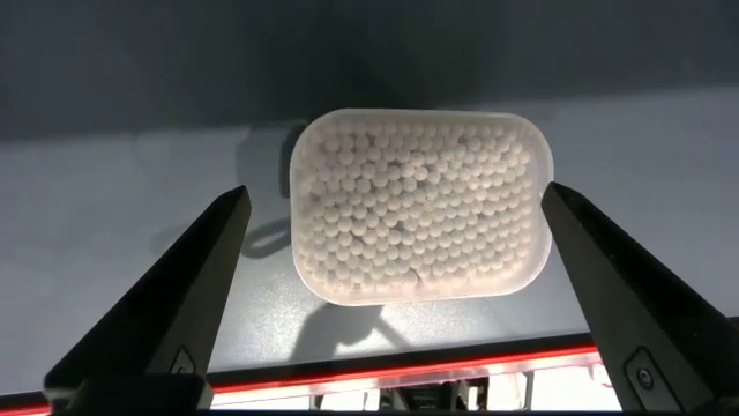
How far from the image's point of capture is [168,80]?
0.198 meters

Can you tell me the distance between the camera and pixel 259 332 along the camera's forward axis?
0.214 meters

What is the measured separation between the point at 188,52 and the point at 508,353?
243mm

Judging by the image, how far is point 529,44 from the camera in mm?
206

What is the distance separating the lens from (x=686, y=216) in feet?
0.703

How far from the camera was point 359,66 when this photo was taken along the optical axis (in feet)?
0.665

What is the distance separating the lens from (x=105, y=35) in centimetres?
19.6

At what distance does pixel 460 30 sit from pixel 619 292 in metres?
0.165

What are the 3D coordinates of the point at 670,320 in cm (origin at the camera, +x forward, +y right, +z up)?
(7.6, 6.1, -2.1)

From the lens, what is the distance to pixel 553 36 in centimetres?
20.7

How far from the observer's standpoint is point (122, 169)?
200 millimetres

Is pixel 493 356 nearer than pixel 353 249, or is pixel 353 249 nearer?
pixel 353 249

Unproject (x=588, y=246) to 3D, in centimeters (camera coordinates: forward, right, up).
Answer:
(10.1, 5.9, -0.8)

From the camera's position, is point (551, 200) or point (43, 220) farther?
point (43, 220)

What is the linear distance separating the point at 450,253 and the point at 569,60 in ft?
0.488

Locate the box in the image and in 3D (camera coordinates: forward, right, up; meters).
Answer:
(418, 205), at (0.129, 0.017, 0.003)

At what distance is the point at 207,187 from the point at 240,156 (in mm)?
24
